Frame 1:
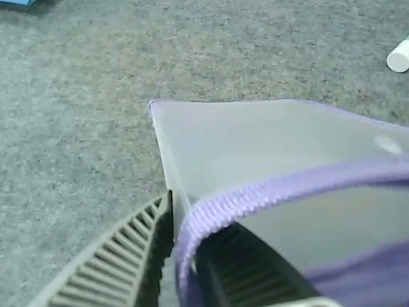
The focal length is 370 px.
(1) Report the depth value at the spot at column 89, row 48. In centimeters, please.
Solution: 37.6 cm
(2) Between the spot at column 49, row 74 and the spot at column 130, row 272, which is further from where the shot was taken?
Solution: The spot at column 49, row 74
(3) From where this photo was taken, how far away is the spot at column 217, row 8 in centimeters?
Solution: 40.1 cm
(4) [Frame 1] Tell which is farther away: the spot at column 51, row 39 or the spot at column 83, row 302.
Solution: The spot at column 51, row 39
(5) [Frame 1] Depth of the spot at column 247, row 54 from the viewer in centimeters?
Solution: 35.6 cm
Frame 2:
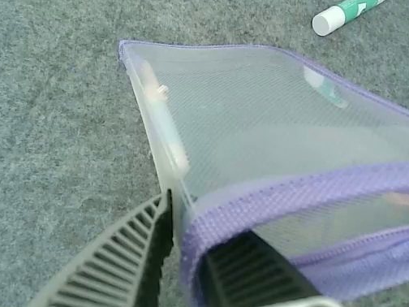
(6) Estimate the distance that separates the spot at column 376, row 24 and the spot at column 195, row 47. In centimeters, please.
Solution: 20.0 cm
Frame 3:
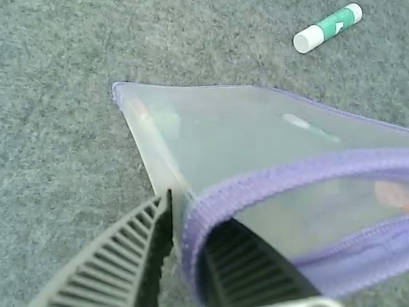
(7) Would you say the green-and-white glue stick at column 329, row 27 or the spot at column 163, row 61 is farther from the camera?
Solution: The green-and-white glue stick at column 329, row 27
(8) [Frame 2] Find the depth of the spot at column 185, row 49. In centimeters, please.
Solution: 29.9 cm
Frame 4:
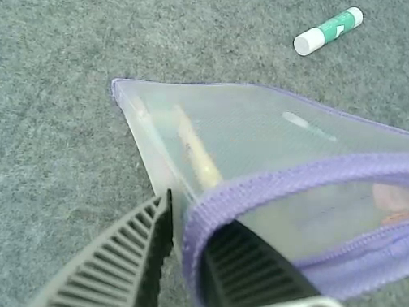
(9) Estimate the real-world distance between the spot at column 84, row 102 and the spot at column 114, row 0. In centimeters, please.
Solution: 9.3 cm
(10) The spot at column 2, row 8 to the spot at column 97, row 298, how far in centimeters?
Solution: 26.3 cm
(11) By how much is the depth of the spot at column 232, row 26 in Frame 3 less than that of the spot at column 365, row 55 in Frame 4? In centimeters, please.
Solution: 5.5 cm
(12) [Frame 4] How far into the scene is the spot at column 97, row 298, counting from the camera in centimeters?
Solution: 8.6 cm
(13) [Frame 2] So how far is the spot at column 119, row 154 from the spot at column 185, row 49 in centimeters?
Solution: 10.2 cm
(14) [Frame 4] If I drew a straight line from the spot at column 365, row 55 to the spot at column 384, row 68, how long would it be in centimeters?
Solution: 2.9 cm
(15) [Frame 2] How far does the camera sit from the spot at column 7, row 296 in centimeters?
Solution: 23.9 cm
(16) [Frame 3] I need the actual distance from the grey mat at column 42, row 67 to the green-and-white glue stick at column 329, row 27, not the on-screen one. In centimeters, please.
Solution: 26.9 cm
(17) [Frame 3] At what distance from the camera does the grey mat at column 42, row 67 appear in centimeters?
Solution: 27.7 cm
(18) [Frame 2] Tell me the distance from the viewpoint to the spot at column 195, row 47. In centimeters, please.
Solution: 30.4 cm
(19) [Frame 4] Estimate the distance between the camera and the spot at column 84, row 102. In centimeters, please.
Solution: 28.1 cm
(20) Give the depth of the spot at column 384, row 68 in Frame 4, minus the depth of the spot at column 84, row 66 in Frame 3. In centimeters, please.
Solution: 11.8 cm
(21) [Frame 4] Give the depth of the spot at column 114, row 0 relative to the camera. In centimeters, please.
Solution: 30.2 cm
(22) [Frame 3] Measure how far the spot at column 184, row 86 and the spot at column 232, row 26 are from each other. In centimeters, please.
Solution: 8.1 cm
